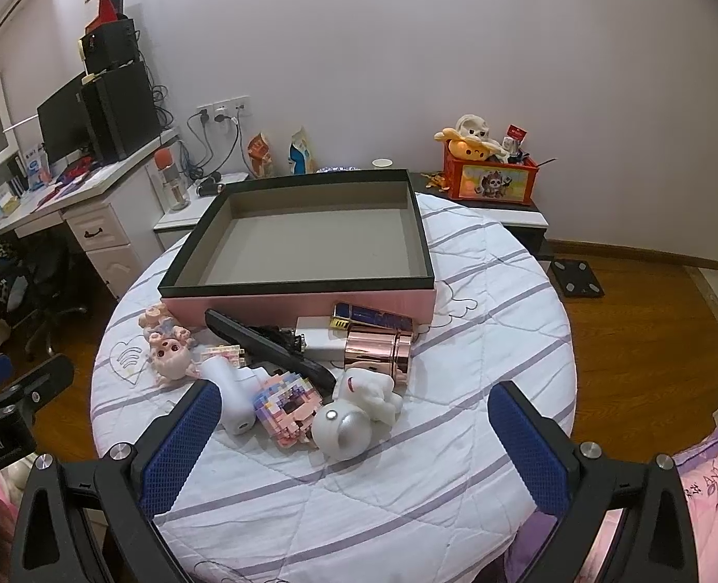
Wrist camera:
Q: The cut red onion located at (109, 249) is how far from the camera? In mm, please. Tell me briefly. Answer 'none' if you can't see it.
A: none
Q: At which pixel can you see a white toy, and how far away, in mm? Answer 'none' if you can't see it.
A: (355, 412), 213 mm
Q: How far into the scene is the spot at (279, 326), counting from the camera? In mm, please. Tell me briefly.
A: I'd say 318 mm.
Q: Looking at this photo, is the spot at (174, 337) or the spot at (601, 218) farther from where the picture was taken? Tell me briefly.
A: The spot at (601, 218) lies farther out.
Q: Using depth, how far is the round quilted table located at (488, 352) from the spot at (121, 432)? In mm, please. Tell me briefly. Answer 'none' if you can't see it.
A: Approximately 370 mm.
